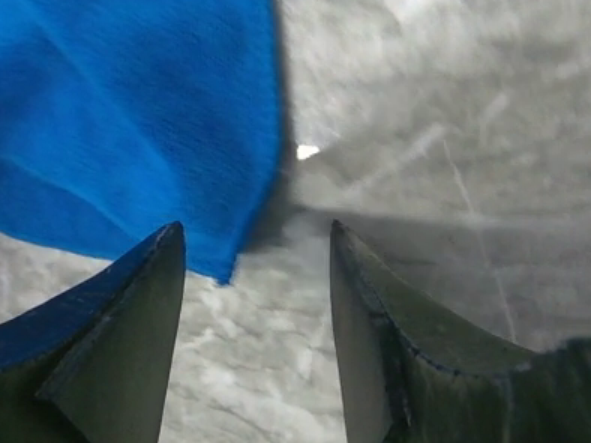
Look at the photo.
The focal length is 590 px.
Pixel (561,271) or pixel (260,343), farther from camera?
pixel (260,343)

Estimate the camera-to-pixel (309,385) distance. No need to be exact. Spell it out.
eighteen centimetres

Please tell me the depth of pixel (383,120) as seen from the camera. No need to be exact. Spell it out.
fourteen centimetres

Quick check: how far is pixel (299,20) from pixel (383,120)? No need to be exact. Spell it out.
three centimetres

